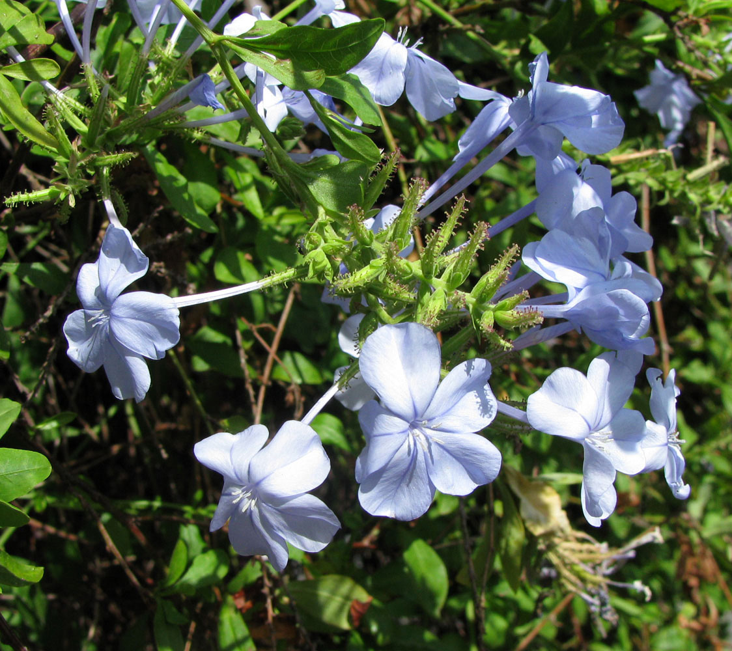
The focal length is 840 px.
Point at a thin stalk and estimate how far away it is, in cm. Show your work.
Location: (241, 288)
Opposite edges: (176, 304), (306, 271)
Apparent size = sqrt((306 - 176)^2 + (304 - 271)^2) = 134 px
Physical size: about 2.4 cm
Distance = focal length * physical size / apparent size = 840 * 2.4 / 134 = 15.0 cm
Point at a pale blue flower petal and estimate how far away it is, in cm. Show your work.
Location: (402, 367)
Opposite edges: (394, 325), (411, 419)
Apparent size = sqrt((411 - 394)^2 + (419 - 325)^2) = 96 px
Physical size: about 1.6 cm
Distance = focal length * physical size / apparent size = 840 * 1.6 / 96 = 14.0 cm
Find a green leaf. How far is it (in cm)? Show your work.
Location: (320, 45)
Opposite edges: (229, 41), (377, 40)
Apparent size = sqrt((377 - 229)^2 + (41 - 40)^2) = 148 px
Physical size: about 2.5 cm
Distance = focal length * physical size / apparent size = 840 * 2.5 / 148 = 14.2 cm
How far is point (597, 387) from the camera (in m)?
0.152
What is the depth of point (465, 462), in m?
0.145
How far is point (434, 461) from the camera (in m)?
0.145
